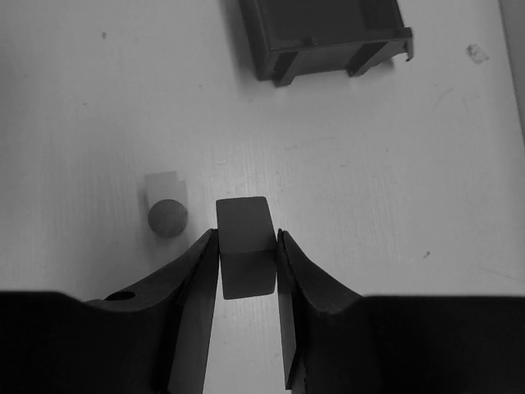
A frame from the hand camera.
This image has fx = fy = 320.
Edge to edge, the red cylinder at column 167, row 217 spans 0.9 inches.
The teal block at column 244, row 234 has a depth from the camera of 5.6 inches.
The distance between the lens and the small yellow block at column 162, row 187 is 9.7 inches.
